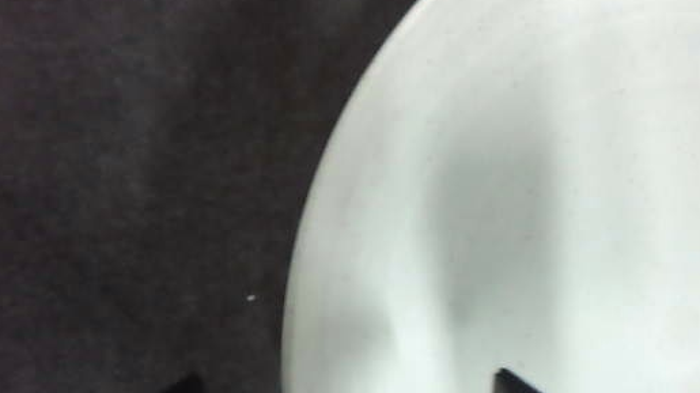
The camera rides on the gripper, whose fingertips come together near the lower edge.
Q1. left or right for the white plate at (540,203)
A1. right

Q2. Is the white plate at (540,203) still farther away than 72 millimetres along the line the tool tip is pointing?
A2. No

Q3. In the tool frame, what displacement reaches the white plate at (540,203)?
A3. Right 43 millimetres, then up 29 millimetres, then forward 33 millimetres

